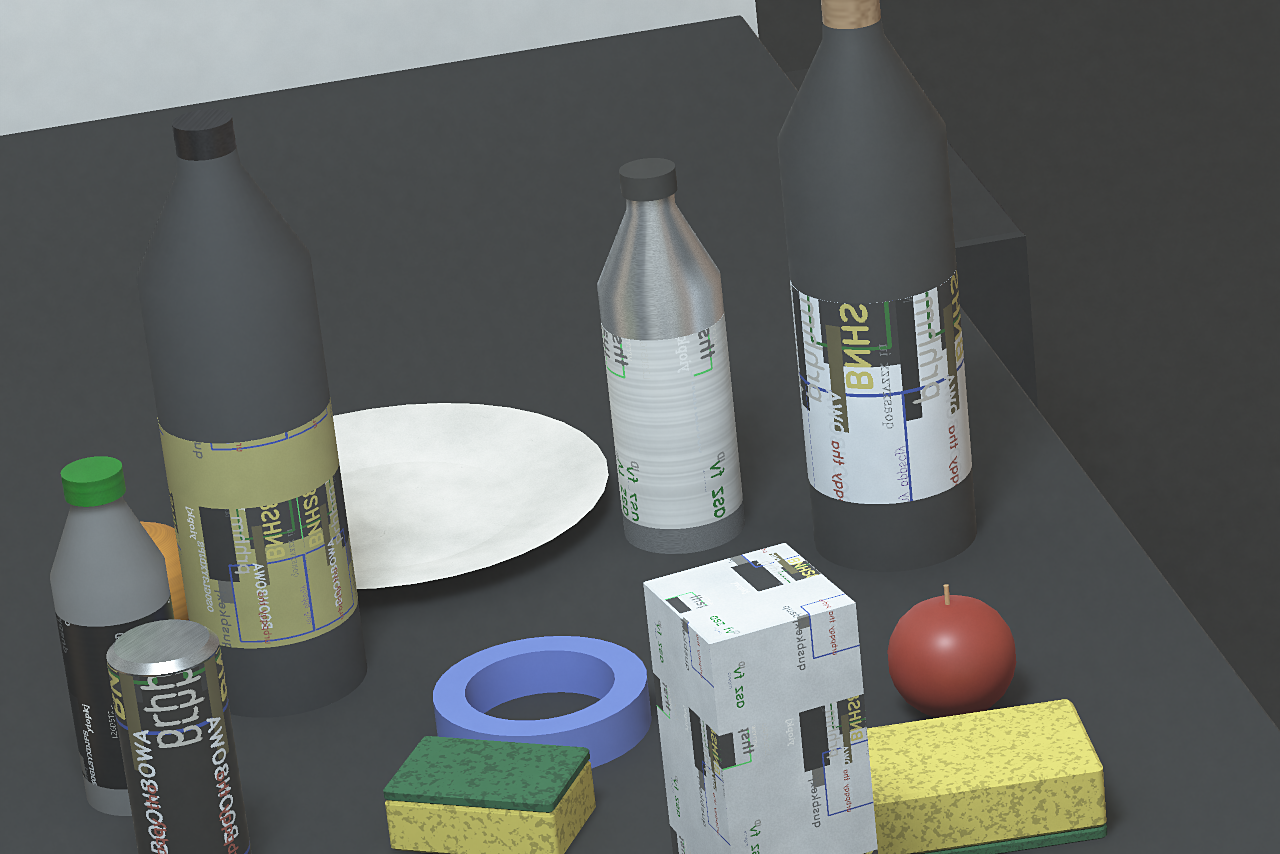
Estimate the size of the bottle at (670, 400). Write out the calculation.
Physical size: about 21.7 cm
Edge pixels: (645, 158), (687, 552)
Size in the image = sqrt((687 - 645)^2 + (552 - 158)^2) = 396 px
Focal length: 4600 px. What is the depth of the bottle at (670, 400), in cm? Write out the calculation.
Distance from the camera = focal length * physical size / size in the image = 4600 * 21.7 / 396 = 252.1 cm
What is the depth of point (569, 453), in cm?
259.3
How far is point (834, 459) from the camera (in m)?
2.432
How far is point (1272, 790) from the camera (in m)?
2.189
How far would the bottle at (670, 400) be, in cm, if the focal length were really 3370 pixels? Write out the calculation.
Distance from the camera = focal length * physical size / size in the image = 3370 * 21.7 / 396 = 184.7 cm
